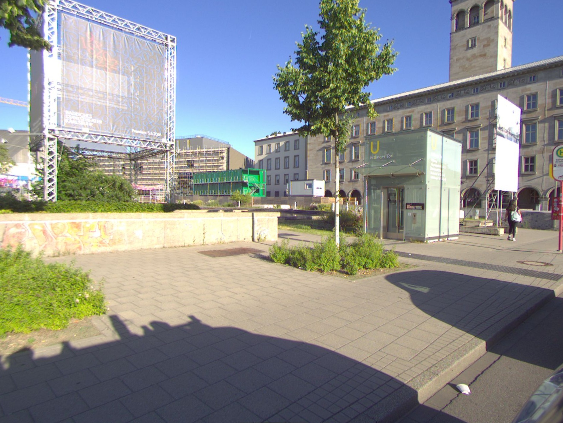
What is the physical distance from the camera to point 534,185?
5095cm

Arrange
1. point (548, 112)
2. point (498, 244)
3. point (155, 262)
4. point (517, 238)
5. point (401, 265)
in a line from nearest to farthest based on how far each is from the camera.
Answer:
point (155, 262)
point (401, 265)
point (498, 244)
point (517, 238)
point (548, 112)

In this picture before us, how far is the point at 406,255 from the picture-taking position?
9.52 metres

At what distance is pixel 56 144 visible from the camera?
602 inches

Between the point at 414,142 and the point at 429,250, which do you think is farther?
the point at 414,142

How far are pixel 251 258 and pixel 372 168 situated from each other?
322 inches

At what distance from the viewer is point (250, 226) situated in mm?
11400

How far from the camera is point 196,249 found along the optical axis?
29.7ft

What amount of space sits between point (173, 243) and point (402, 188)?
10959 millimetres

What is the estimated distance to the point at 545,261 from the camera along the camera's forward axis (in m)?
9.20

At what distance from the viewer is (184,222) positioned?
32.1 ft

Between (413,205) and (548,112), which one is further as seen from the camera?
(548,112)

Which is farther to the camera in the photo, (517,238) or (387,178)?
(517,238)

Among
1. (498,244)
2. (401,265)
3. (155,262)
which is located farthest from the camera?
(498,244)

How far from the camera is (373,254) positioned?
7.63 m

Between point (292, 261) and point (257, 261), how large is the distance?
31.4 inches

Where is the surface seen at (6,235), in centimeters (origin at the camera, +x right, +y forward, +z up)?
(-564, 706, -47)

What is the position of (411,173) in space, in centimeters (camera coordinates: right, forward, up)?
(511, 1381, 144)

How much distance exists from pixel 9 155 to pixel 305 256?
74958 mm

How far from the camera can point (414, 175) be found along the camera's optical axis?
13.7 m

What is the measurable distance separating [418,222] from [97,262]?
1120cm

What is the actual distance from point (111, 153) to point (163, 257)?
13.9 metres

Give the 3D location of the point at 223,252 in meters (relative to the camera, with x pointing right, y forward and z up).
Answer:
(-1.46, 8.80, -1.01)
